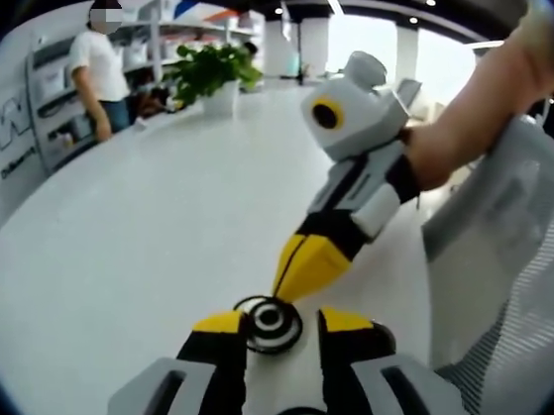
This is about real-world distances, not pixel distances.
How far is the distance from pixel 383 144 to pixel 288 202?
0.147 metres

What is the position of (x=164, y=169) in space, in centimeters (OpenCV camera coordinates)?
(-22.4, -7.6, 37.2)

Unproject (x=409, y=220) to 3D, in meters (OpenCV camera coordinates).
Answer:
(0.168, 0.015, 0.230)

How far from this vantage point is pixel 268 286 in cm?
17.1

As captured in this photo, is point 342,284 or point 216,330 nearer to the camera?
point 216,330

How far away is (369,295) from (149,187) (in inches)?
14.26

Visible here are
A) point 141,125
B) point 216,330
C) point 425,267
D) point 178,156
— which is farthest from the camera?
point 141,125

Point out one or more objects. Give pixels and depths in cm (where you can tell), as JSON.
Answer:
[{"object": "rubber ring", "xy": [264, 302]}, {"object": "metal wheel", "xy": [270, 321], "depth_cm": 12.6}]

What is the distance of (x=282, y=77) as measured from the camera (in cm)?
171.1

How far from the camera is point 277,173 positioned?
32.9 cm

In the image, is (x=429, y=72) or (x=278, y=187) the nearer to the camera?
(x=278, y=187)

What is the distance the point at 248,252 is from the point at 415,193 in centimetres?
16.3

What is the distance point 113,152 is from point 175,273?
64.7cm

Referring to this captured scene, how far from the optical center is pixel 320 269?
12.0 cm

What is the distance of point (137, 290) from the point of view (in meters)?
0.162

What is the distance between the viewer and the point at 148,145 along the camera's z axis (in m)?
0.536

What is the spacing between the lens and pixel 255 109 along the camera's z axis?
78.2 cm

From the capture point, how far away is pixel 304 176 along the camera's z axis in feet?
1.046
